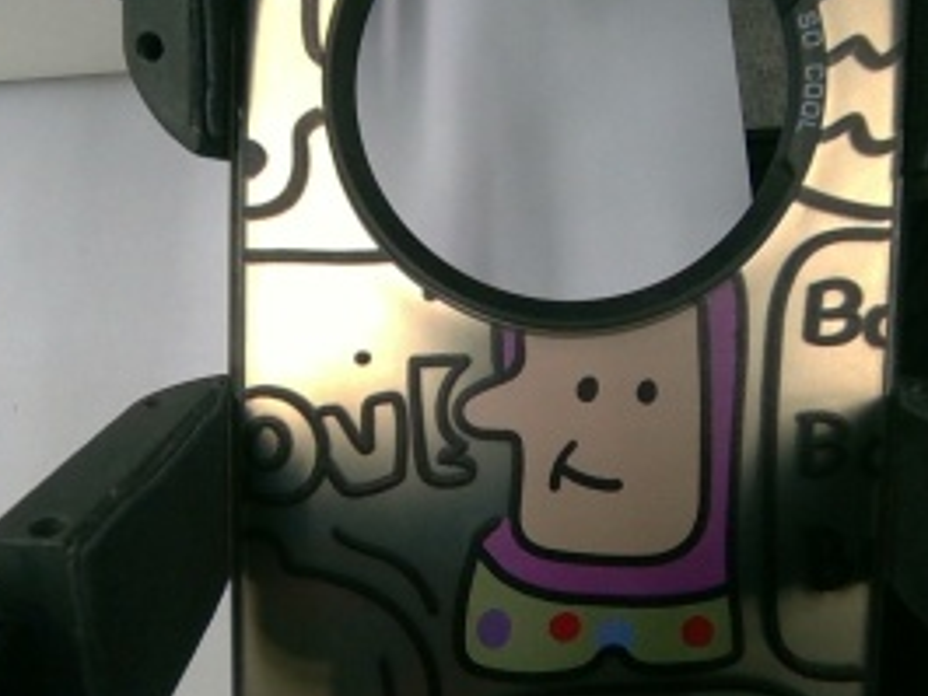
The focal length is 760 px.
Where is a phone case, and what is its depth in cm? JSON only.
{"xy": [558, 501], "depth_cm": 8.6}
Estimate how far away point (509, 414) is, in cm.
8.6
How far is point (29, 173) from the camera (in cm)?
22.2
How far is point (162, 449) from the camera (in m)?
0.074
